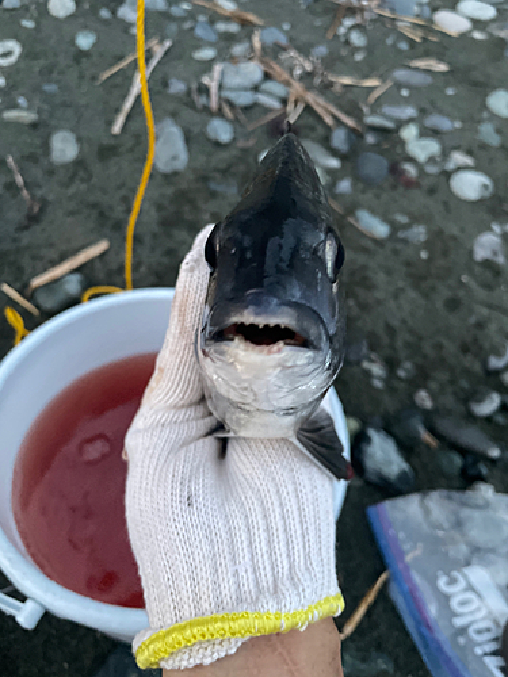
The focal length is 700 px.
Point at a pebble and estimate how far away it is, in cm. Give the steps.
Position in the image: (465, 436)
Endpoints: (432, 420), (500, 454)
Apparent size = √((500 − 432)² + (454 − 420)²) = 76 px
Real size ≈ 5.4 cm
Distance from the camera = focal length × real size / apparent size = 700 × 5.4 / 76 = 49.7 cm
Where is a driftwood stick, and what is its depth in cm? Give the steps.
Position in the image: (137, 88)
Endpoints: (111, 133), (168, 39)
Apparent size = √((168 − 111)² + (133 − 39)²) = 110 px
Real size ≈ 9.9 cm
Distance from the camera = focal length × real size / apparent size = 700 × 9.9 / 110 = 63.0 cm
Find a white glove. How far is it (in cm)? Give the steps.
Position in the image: (220, 513)
Endpoints: (195, 241), (244, 639)
Apparent size = √((244 − 195)² + (639 − 241)²) = 401 px
Real size ≈ 19.5 cm
Distance from the camera = focal length × real size / apparent size = 700 × 19.5 / 401 = 34.0 cm
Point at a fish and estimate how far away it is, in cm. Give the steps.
Position in the image: (275, 310)
Endpoints: (275, 435), (289, 132)
Apparent size = √((289 − 275)² + (435 − 132)²) = 303 px
Real size ≈ 12.3 cm
Distance from the camera = focal length × real size / apparent size = 700 × 12.3 / 303 = 28.4 cm
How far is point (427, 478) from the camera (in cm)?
48.5
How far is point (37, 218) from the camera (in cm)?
56.5
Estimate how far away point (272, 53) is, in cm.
67.8
